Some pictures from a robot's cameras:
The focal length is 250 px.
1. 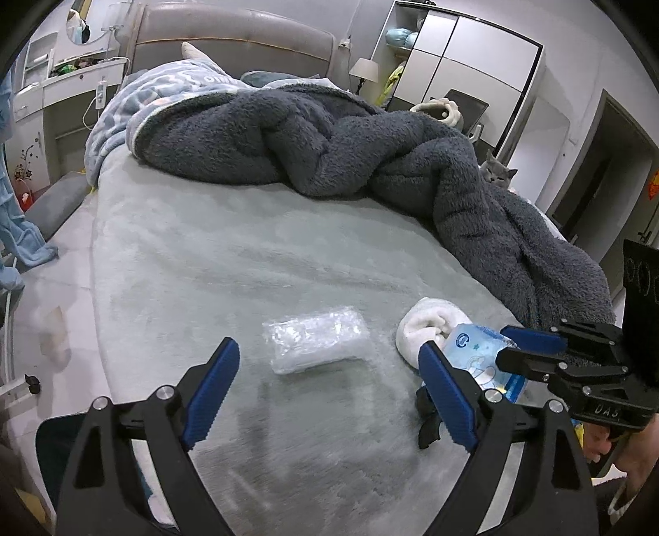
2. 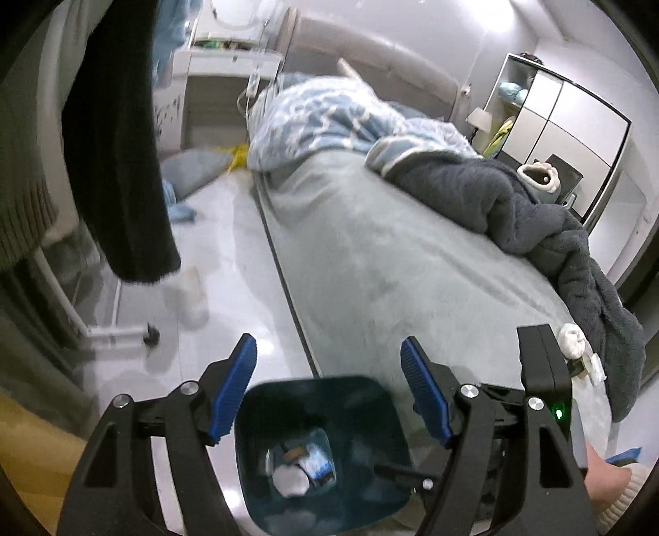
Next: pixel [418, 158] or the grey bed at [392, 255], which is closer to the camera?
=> The grey bed at [392, 255], by the look of it.
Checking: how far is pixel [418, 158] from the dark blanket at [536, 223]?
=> Looks like 11.7 inches.
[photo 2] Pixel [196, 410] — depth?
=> Roughly 2.6 inches from the viewpoint.
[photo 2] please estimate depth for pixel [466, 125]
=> 73.0 inches, roughly.
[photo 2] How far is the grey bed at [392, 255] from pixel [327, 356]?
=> Best guess: 9.8 inches.
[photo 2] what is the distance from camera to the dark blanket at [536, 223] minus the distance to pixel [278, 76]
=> I'd say -24.1 inches.
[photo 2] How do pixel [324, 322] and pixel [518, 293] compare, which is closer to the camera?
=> Should be pixel [518, 293].
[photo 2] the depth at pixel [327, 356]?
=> Estimated at 19.1 inches.
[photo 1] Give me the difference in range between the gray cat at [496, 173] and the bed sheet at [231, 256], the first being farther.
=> Roughly 13.2 inches.
